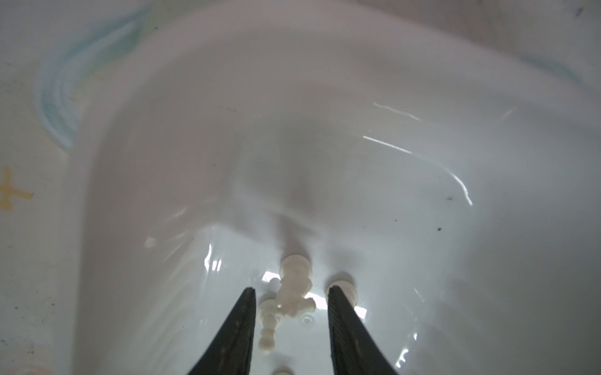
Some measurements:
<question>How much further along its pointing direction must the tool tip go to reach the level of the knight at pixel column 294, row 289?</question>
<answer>Approx. 19 mm.</answer>
